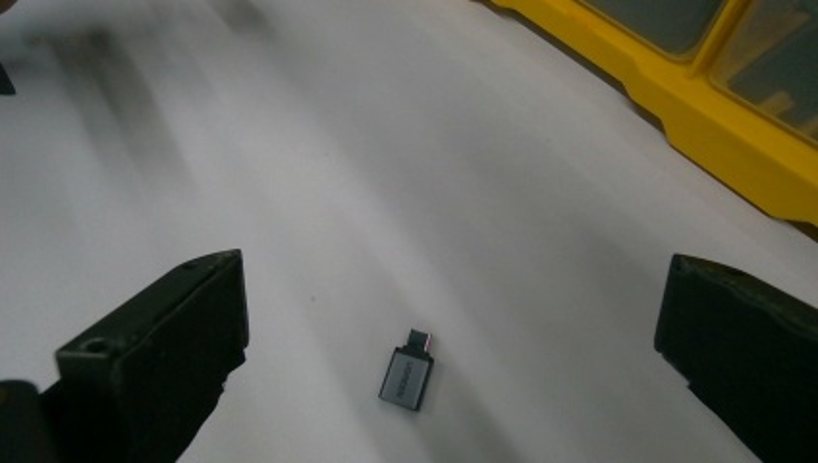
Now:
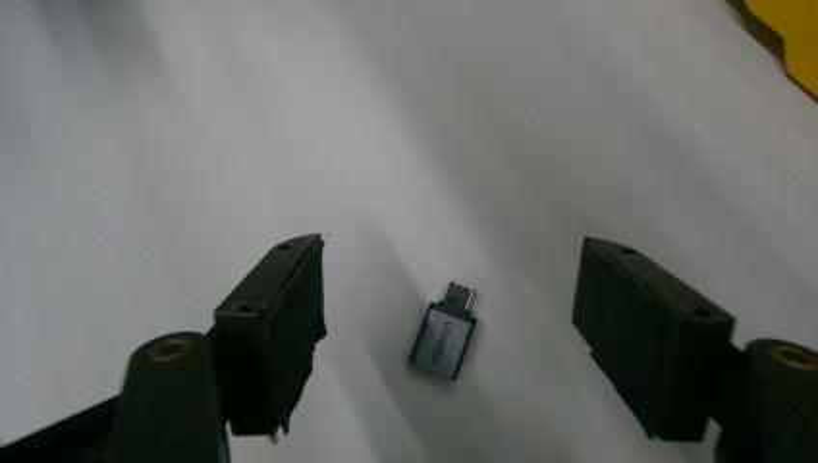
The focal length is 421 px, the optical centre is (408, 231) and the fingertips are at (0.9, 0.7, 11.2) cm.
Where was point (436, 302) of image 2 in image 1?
[401, 346]
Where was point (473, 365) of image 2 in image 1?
[435, 399]
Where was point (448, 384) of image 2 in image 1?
[413, 416]
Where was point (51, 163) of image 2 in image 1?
[84, 253]
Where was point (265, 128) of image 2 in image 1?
[261, 215]
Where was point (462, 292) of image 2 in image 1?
[420, 336]
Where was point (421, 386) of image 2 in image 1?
[390, 418]
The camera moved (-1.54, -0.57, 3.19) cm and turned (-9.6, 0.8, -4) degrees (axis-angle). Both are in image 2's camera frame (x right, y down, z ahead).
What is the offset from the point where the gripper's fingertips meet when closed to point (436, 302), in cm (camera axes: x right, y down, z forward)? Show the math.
Same point in image 1: (401, 346)
Lens distortion: small
Without the rotation = (401, 346) rotated by (9.6, -0.8, 4) degrees = (390, 272)
Disparity in x = 390 − 436 = -46 px
Pixels from centre = 390 − 408 = -18 px
Depth = (focal length × move right − pixels from centre × move ahead) ÷ disparity = (421 × (-1.54) − (-18) × 3.19) ÷ (-46) = (-648.34 − (-57.42)) ÷ (-46) = -590.92 ÷ (-46) = 12.8 cm
Right of the camera = (x − centre x) × depth ÷ focal length = (436 − 408) × 12.8 ÷ 421 = 0.9 cm
Down from the camera = (y − centre y) × depth ÷ focal length = (302 − 231) × 12.8 ÷ 421 = 2.2 cm
Offset = (right, down, depth) − fingertips = (0.9, 2.2, 12.8) − (0.9, 0.7, 11.2) = (0.0, 1.5, 1.6) cm
Is that point where the fingertips would close? no
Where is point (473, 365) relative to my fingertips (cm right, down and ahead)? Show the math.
Same point in image 1: (435, 399)
Lens distortion: small
Without the rotation = (435, 399) rotated by (9.6, -0.8, 4) degrees = (419, 323)
Disparity in x = 419 − 473 = -54 px
Pixels from centre = 419 − 408 = 11 px
Depth = (focal length × move right − pixels from centre × move ahead) ÷ disparity = (421 × (-1.54) − 11 × 3.19) ÷ (-54) = (-648.34 − 35.09) ÷ (-54) = -683.43 ÷ (-54) = 12.7 cm
Right of the camera = (x − centre x) × depth ÷ focal length = (473 − 408) × 12.7 ÷ 421 = 2.0 cm
Down from the camera = (y − centre y) × depth ÷ focal length = (365 − 231) × 12.7 ÷ 421 = 4.0 cm
Offset = (right, down, depth) − fingertips = (2.0, 4.0, 12.7) − (0.9, 0.7, 11.2) = (1.1, 3.3, 1.5) cm
Is that point where the fingertips would close? no
